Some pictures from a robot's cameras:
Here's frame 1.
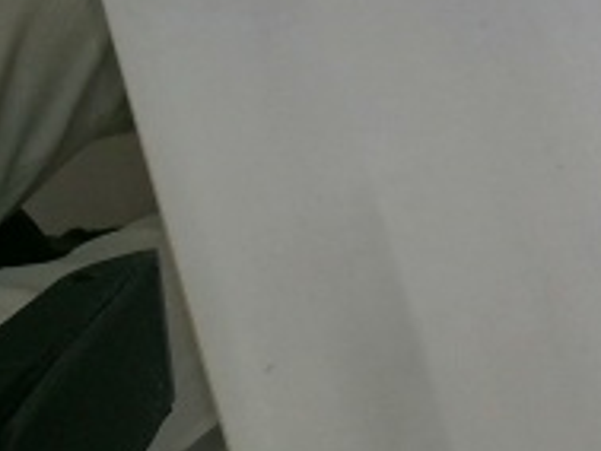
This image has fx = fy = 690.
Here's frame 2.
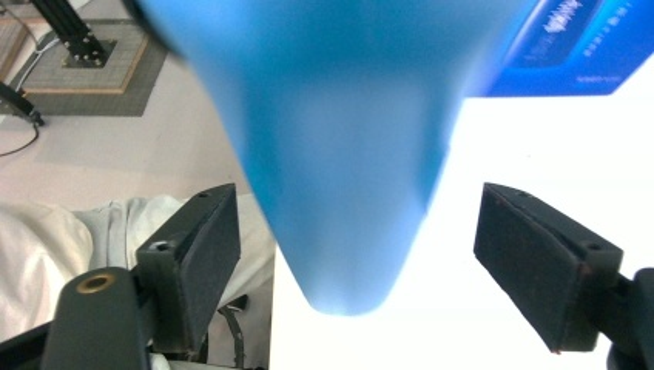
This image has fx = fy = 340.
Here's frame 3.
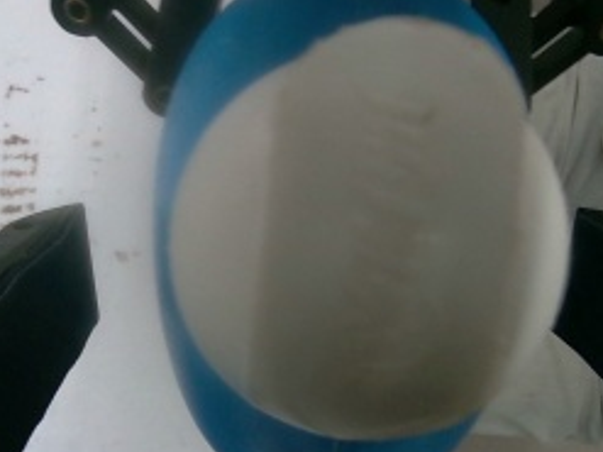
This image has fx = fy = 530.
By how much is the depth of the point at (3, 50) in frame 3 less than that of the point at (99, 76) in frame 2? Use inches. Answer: 40.6 inches
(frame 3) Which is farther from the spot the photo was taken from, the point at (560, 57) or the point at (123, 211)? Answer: the point at (123, 211)
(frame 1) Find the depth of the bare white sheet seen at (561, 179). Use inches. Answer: approximately 9.6 inches
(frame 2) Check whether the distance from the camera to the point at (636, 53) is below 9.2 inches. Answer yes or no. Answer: no
